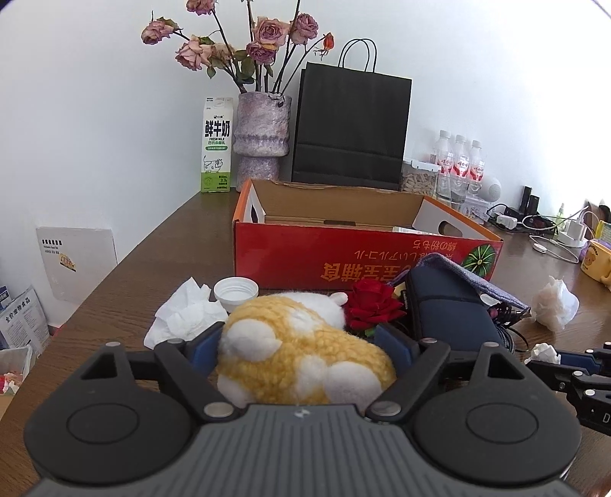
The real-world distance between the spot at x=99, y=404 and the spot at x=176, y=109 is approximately 81 centimeters.
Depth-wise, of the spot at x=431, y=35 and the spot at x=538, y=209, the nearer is the spot at x=431, y=35.
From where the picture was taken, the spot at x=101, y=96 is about 61 centimeters away.
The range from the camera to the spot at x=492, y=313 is 23 centimeters.
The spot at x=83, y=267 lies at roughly 83 centimeters from the camera.
